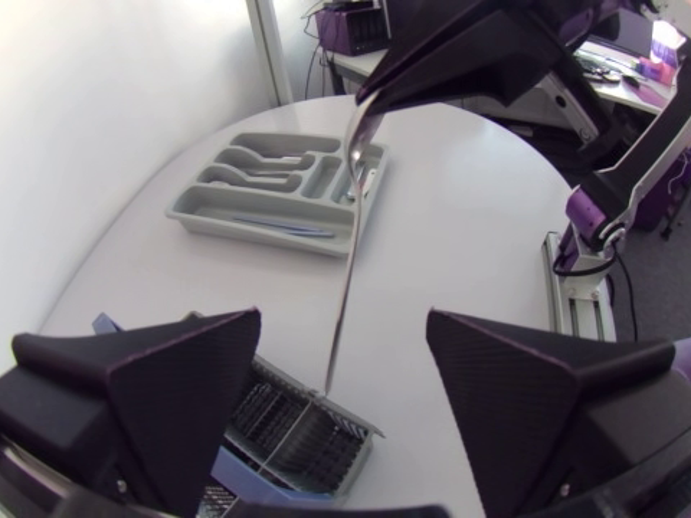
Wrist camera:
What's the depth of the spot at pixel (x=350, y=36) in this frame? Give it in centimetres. 106.1
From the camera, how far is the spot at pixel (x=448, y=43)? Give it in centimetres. 10.4
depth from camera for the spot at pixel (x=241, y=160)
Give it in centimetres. 64.7
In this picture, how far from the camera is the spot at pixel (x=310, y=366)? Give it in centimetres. 38.6
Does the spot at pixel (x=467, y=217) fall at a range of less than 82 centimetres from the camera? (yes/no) Yes.
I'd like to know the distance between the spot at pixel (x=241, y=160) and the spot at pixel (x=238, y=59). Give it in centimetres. 61.8
